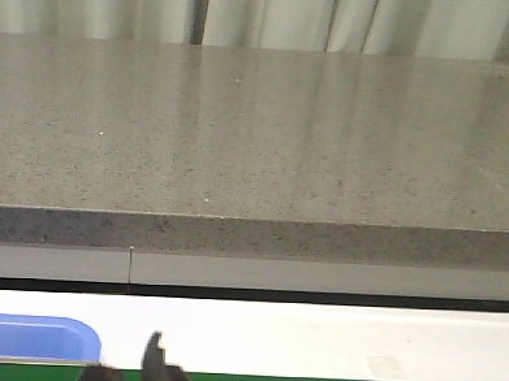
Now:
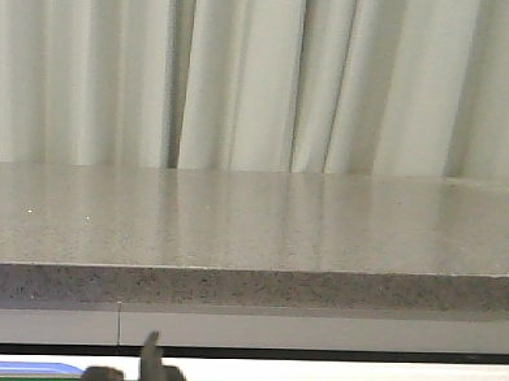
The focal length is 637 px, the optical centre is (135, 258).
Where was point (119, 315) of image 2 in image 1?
[130, 257]
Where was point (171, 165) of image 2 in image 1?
[195, 40]
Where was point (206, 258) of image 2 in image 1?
[223, 200]
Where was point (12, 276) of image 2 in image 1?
[21, 219]
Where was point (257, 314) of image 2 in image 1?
[272, 261]
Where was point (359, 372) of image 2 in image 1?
[371, 322]
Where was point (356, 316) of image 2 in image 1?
[374, 266]
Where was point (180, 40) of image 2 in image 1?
out of view
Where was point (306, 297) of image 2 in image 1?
[325, 247]
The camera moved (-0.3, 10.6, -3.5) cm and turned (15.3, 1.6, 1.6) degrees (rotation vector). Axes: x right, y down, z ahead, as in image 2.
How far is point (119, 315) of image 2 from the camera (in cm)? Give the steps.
Match in image 1: (130, 257)
Lens distortion: small
Without the rotation = (130, 257) rotated by (-15.3, -1.6, -1.6) degrees = (114, 432)
Shift in y = 432 - 315 = 117 px
Pixels from centre = 432 - 258 = 174 px
Depth = (focal length * move down - pixels from centre * move ahead) / shift = (637 * 10.6 - 174 * (-3.5)) / 117 = (6752.2 - (-609)) / 117 = 7361.2 / 117 = 62.9 cm
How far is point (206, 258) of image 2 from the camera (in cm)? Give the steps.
Match in image 1: (223, 200)
Lens distortion: small
Without the rotation = (223, 200) rotated by (-15.3, -1.6, -1.6) degrees = (206, 369)
Shift in y = 369 - 258 = 111 px
Pixels from centre = 369 - 258 = 111 px
Depth = (focal length * move down - pixels from centre * move ahead) / shift = (637 * 10.6 - 111 * (-3.5)) / 111 = (6752.2 - (-388.5)) / 111 = 7140.7 / 111 = 64.3 cm
